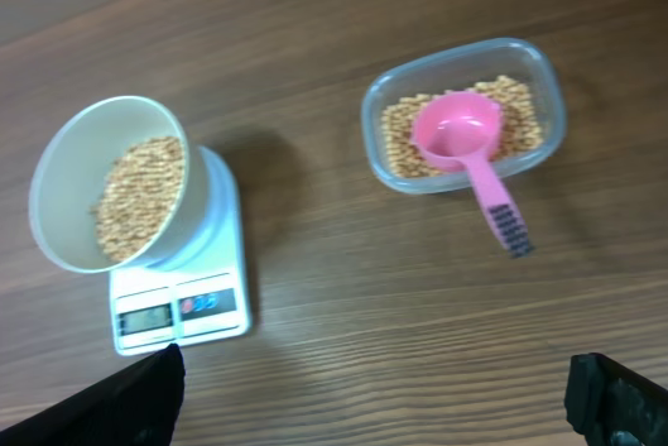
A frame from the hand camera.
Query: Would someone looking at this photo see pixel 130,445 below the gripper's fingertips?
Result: Yes.
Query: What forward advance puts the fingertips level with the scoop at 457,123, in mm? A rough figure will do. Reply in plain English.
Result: Close to 306 millimeters.
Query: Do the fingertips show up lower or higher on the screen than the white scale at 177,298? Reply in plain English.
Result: In the photo, the fingertips appear lower than the white scale at 177,298.
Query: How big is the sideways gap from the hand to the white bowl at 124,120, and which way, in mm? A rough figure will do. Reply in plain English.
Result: Looks like 261 millimeters left.
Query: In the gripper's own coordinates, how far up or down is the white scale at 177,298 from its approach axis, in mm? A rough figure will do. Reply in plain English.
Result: Go 173 millimeters down.
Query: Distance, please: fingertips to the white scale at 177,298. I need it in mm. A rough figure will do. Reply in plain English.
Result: Roughly 386 millimeters.
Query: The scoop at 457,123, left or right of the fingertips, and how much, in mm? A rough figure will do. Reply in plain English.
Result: I'd say 67 millimeters right.
